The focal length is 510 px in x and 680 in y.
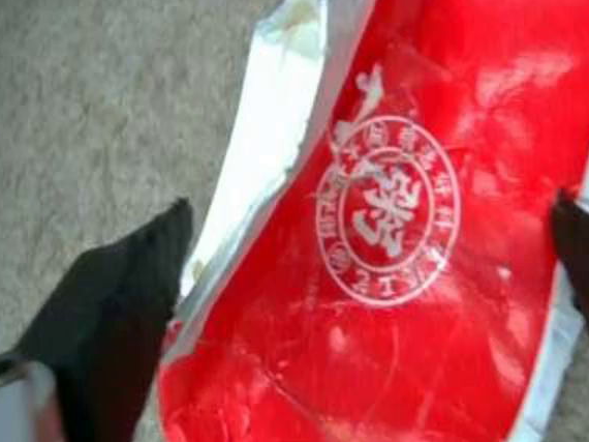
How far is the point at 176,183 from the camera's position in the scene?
185mm

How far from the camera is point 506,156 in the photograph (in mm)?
129

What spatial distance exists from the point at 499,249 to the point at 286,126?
6.0 cm

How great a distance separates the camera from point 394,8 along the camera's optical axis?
0.138 m

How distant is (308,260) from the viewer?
0.470ft

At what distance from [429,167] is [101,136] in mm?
134

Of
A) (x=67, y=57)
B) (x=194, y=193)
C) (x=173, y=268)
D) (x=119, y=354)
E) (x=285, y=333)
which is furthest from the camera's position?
(x=67, y=57)

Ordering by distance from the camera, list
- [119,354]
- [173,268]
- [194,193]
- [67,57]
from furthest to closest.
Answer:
[67,57]
[194,193]
[173,268]
[119,354]

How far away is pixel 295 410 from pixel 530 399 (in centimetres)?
6.3

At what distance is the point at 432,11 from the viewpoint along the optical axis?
13.8 cm

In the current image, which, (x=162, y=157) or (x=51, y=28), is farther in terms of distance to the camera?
(x=51, y=28)

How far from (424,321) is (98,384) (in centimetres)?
8.4

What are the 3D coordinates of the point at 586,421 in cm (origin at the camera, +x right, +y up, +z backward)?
(7.0, -3.6, -11.5)

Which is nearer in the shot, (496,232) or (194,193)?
(496,232)

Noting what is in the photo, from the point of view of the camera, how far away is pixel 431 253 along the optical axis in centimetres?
13.4

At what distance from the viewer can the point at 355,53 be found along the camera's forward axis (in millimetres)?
137

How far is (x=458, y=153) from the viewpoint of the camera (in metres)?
0.134

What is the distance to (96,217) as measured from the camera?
0.204 metres

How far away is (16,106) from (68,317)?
179 millimetres

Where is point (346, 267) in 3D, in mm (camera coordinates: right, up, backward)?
(15, -10, -142)

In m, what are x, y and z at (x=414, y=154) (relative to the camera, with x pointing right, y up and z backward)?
(0.033, 0.014, -0.137)

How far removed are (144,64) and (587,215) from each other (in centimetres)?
15.9

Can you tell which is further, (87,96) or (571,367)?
(87,96)
